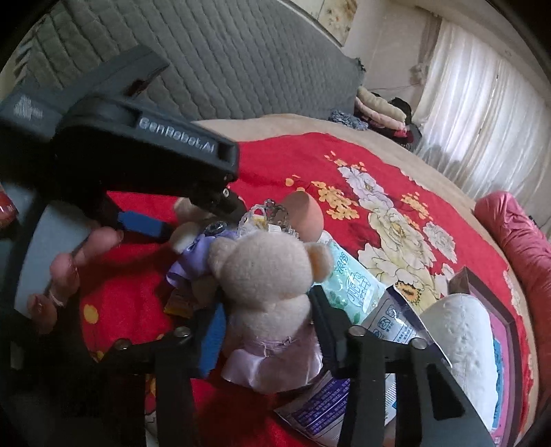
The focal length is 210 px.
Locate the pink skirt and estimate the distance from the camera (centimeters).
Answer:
(274,366), 9.2 centimeters

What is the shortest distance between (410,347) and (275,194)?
0.241 metres

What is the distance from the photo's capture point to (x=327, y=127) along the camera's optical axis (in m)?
0.834

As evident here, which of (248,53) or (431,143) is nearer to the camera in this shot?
(248,53)

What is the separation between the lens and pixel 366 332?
0.237 feet

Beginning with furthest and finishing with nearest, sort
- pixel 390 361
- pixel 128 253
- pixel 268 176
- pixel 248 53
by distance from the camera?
1. pixel 248 53
2. pixel 268 176
3. pixel 128 253
4. pixel 390 361

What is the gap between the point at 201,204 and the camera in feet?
0.377

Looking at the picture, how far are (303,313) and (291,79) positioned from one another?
0.966m

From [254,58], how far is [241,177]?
56.8cm

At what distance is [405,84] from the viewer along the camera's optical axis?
175.5 centimetres

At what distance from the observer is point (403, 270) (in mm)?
227

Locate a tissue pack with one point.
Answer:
(351,289)

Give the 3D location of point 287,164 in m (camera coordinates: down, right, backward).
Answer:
(-0.123, 0.026, -0.354)

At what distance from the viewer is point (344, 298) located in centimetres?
12.0

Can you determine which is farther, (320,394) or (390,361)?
(320,394)

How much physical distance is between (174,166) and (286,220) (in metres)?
0.065

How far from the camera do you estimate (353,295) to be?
12.2cm

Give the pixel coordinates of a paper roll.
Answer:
[461,347]

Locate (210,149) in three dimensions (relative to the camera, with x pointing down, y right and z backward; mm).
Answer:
(-36, -26, -82)

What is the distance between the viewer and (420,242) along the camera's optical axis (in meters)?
0.308
